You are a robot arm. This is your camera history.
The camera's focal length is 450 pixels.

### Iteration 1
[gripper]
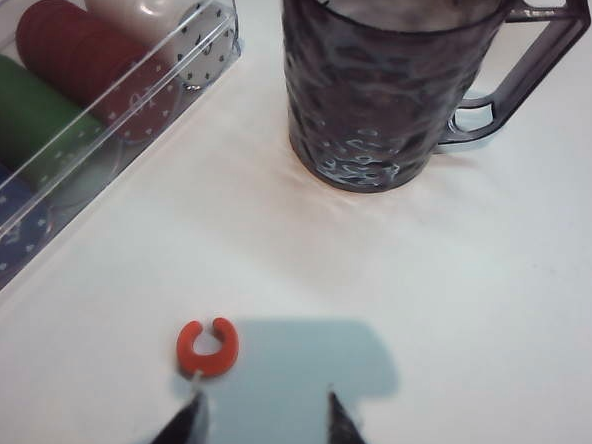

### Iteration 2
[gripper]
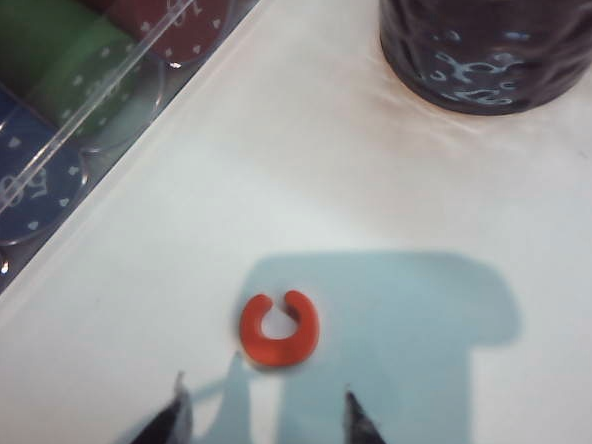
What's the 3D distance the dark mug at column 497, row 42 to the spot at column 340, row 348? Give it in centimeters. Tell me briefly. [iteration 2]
About 9.4 cm apart.
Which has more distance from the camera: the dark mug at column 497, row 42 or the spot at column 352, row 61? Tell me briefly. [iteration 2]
The spot at column 352, row 61, it's more distant.
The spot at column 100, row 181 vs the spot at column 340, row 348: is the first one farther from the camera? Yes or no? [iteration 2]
yes
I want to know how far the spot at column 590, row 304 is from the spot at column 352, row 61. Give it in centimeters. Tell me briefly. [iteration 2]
Best guess: 10.8 cm.
